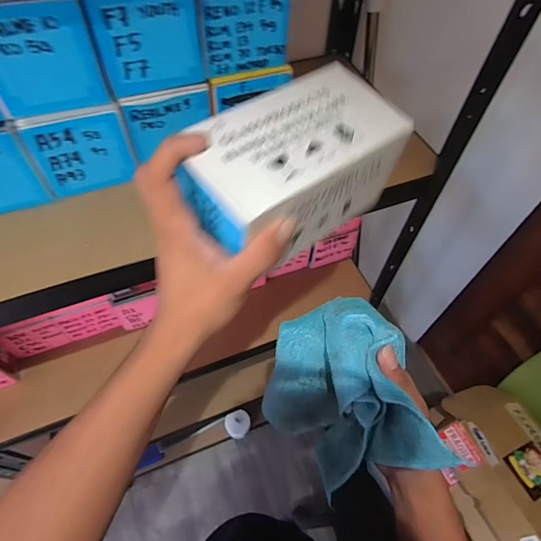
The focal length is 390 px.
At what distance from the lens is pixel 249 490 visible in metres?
1.312

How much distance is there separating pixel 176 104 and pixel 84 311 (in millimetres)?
412

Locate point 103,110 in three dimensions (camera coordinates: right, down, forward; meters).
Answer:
(-0.168, -0.160, 0.388)

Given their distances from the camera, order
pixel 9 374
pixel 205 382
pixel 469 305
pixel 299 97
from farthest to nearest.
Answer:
pixel 469 305 > pixel 205 382 > pixel 9 374 > pixel 299 97

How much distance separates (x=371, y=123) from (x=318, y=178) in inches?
2.93

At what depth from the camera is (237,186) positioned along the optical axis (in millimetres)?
262

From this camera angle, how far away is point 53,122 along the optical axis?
14.94 inches

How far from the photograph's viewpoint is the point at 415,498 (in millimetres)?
359

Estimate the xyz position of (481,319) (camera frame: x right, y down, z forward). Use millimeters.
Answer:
(665, 153, 1220)

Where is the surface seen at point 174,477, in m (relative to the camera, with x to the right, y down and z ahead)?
(-0.322, 0.693, 1.296)

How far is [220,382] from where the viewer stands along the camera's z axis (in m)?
1.024

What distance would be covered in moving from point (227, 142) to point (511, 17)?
0.972ft

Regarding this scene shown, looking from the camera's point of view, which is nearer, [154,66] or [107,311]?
[154,66]

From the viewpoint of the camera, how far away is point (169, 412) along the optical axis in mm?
1011

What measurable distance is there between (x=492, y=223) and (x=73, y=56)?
41.46 inches

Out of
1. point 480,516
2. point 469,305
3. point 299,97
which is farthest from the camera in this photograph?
point 469,305

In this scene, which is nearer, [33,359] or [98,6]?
[98,6]

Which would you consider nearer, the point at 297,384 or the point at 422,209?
the point at 297,384

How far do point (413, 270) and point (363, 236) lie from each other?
1.258 feet

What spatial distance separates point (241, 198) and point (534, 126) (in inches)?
34.74

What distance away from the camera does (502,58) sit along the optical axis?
37.6 centimetres

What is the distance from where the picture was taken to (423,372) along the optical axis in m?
1.603

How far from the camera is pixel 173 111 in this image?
415 mm
